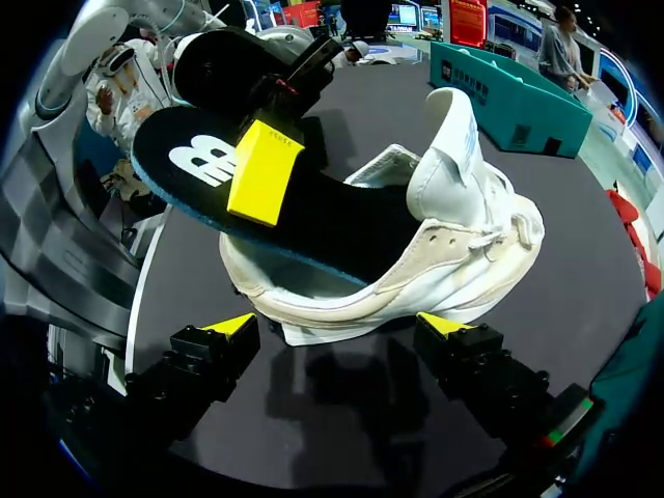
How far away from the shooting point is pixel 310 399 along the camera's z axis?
153mm

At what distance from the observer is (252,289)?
11.4 cm

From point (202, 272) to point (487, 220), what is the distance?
298 millimetres

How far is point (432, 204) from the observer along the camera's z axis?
8.6cm

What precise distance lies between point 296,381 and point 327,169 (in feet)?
0.881

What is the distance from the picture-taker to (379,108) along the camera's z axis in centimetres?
39.9

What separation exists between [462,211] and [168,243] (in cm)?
38.9

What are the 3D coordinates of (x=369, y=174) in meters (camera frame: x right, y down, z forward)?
(0.024, -0.043, 0.141)

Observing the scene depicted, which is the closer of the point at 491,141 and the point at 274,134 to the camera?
the point at 274,134

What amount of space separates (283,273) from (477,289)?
136 millimetres

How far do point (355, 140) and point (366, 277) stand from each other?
29.2cm

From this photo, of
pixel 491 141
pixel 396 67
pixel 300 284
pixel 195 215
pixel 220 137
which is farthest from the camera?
pixel 396 67

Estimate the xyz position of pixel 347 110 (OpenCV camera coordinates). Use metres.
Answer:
(0.027, -0.273, 0.409)

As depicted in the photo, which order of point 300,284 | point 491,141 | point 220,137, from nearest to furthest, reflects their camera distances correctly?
point 220,137
point 300,284
point 491,141

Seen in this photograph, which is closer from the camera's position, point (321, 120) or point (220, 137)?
point (220, 137)

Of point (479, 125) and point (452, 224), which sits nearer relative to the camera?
point (452, 224)

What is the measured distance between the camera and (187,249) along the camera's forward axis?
272 millimetres

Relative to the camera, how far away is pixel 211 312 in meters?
0.212

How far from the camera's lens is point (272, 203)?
0.082m

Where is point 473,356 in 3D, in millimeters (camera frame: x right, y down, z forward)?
(55, 46, 65)

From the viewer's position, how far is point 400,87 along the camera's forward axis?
46.7 centimetres

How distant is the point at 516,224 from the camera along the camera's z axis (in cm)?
13.1

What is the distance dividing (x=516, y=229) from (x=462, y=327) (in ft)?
0.360
